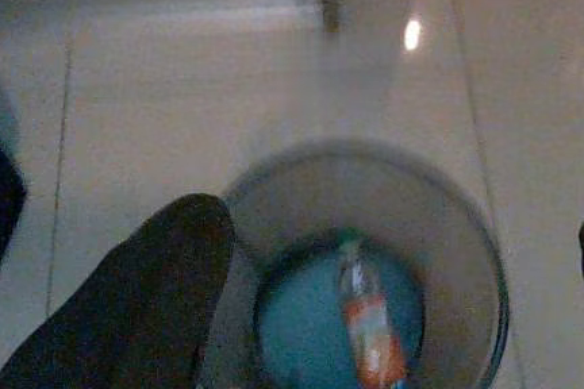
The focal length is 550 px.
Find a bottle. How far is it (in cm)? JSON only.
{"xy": [376, 346], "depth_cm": 58.4}
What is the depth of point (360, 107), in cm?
75.1
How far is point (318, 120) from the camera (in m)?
0.743
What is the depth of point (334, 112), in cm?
74.8
